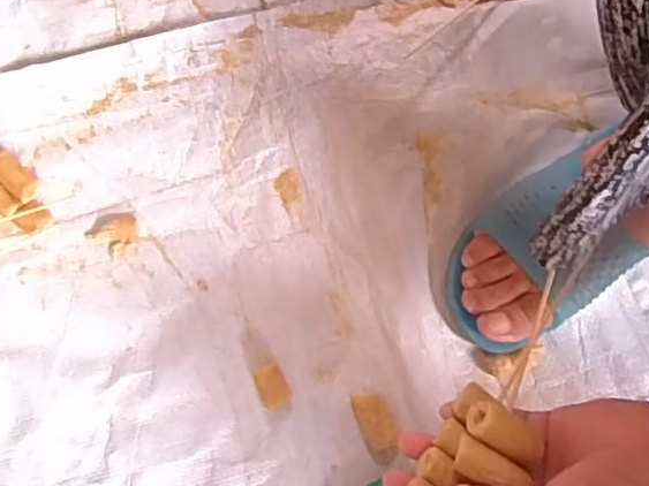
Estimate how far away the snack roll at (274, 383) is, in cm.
43.6
